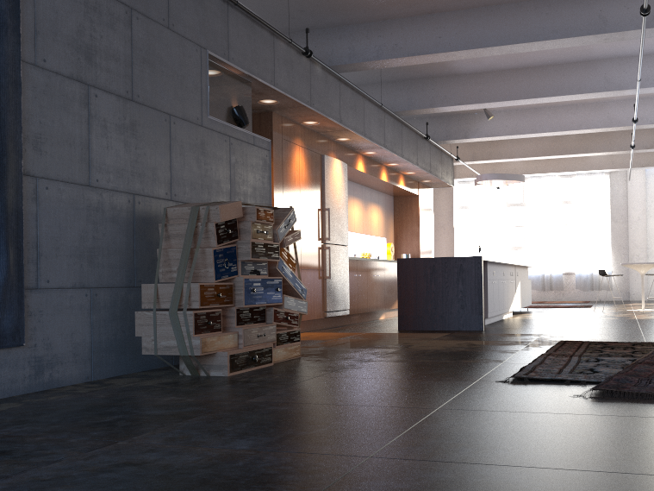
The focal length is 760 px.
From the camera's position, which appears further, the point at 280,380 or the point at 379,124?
the point at 379,124

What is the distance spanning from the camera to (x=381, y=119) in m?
11.8

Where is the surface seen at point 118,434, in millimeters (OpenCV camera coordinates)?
(-902, 818, 3306)

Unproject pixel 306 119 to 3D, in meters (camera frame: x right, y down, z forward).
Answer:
(-0.26, -1.59, 9.73)

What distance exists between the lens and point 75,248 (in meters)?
5.14

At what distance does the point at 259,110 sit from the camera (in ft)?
30.1

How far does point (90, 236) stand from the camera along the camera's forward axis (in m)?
5.28

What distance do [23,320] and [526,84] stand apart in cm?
931

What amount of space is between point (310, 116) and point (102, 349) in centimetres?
498

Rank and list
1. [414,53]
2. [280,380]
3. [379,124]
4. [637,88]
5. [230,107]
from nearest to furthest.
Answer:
[280,380] < [230,107] < [414,53] < [637,88] < [379,124]

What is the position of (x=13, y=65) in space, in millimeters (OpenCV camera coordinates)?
(-1868, -1070, 4660)

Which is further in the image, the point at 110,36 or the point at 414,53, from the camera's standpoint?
the point at 414,53

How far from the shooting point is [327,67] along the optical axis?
9381 mm

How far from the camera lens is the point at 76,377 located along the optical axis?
509cm

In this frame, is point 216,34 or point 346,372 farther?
point 216,34

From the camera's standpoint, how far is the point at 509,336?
8.69 metres

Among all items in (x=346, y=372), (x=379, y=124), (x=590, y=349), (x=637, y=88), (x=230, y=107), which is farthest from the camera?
(x=379, y=124)

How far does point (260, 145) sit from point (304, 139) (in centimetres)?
241

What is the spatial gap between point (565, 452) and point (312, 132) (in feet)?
26.5

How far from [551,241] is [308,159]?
14.3m

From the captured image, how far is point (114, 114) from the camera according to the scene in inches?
220

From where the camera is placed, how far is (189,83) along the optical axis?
21.6 feet

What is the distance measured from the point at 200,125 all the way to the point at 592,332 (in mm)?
5268
